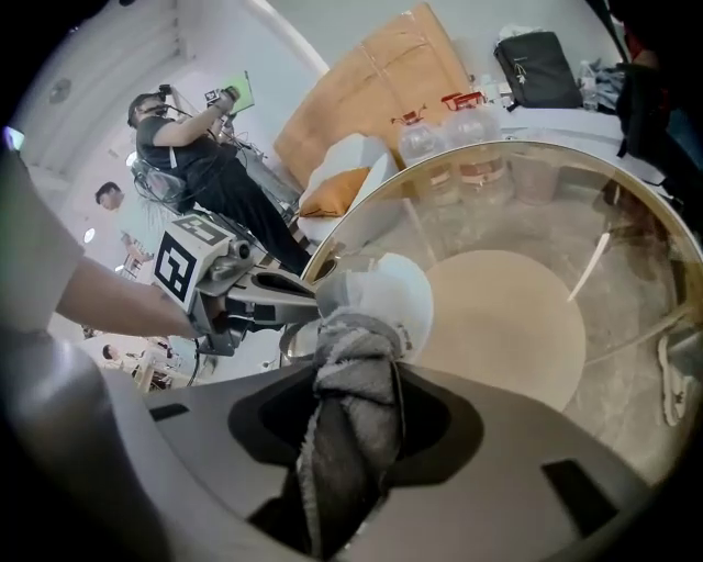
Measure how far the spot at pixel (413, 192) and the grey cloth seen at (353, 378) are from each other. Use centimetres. About 41.6 centimetres.
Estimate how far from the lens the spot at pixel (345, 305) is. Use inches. About 4.2 inches.
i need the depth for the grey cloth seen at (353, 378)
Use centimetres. About 7.1 centimetres.
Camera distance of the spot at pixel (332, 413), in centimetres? About 6.6 centimetres.
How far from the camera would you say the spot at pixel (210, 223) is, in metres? About 0.163 metres.
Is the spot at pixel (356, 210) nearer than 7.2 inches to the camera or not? No.
